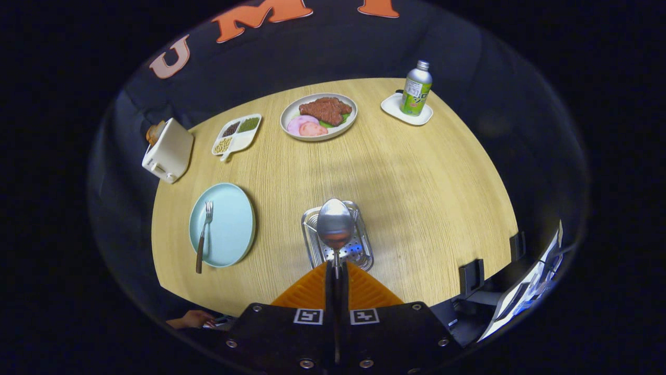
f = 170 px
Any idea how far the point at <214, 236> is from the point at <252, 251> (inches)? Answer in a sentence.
Between the point at <214, 236> and the point at <252, 251>, the distance is 4.5 inches.
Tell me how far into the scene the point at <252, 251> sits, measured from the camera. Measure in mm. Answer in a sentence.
The z-distance from the camera to the point at <252, 251> is 291 millimeters.
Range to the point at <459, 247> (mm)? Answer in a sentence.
Looking through the camera, the point at <459, 247> is about 238 millimeters away.
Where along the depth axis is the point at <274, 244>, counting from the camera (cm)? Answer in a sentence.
The camera is separated from the point at <274, 244> by 29.3 centimeters.
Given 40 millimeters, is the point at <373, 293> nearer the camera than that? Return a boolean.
false
